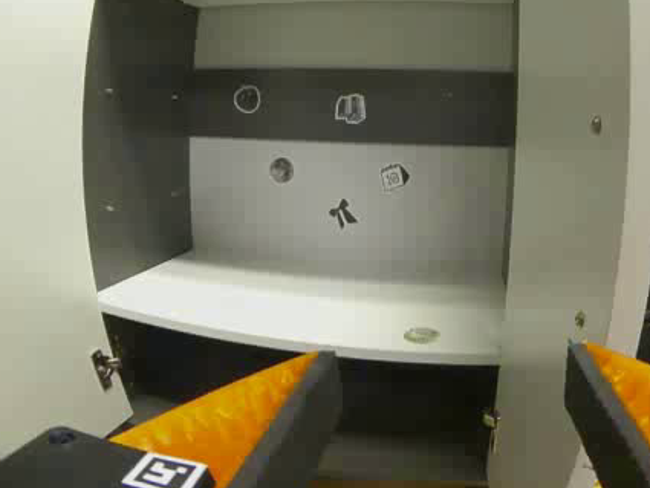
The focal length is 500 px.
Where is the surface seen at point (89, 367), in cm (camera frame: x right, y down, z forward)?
(-28.7, 18.0, 53.3)

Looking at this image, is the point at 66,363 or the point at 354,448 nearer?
the point at 66,363

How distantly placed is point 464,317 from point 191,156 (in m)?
0.508

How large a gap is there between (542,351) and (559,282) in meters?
0.065

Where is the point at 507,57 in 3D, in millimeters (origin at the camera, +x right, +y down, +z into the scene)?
(255, -299, 617)

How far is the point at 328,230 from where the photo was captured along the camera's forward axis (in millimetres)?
750

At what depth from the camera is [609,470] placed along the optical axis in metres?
0.095

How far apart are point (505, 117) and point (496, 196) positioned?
133 mm

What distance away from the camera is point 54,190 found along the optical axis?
0.463m

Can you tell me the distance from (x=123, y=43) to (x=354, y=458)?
0.627 m

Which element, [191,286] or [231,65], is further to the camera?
[231,65]

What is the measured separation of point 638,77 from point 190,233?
751mm

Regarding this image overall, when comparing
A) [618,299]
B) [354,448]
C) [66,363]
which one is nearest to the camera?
[618,299]

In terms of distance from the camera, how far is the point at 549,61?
252 mm

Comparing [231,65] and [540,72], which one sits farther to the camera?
[231,65]

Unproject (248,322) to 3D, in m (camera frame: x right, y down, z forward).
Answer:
(-0.086, 0.098, 0.534)

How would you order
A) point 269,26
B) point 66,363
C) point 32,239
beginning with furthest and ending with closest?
point 269,26 > point 66,363 > point 32,239

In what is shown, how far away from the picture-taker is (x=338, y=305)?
22.93 inches

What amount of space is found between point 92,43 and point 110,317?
363 mm

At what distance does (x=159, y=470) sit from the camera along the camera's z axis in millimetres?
88

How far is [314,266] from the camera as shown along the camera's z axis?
727 millimetres

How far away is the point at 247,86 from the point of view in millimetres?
723

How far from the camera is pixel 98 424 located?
53.6 cm
